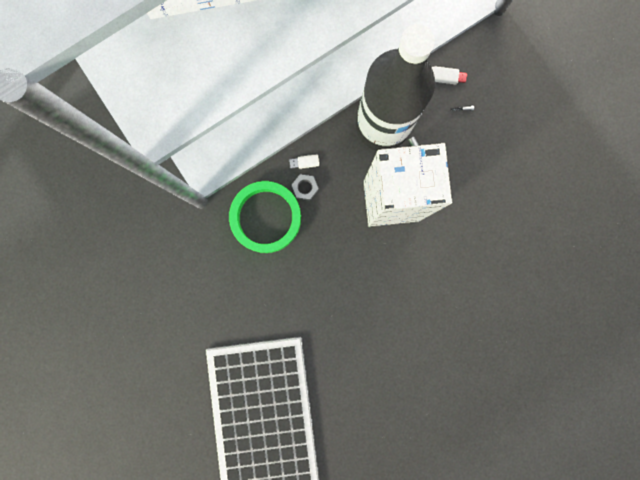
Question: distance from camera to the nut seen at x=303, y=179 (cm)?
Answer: ~81.0 centimeters

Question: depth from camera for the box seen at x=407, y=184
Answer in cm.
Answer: ~61.5 centimeters

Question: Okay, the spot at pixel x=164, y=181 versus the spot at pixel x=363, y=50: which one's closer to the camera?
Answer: The spot at pixel x=164, y=181

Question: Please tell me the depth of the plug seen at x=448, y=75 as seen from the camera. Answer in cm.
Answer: ~82.5 centimeters

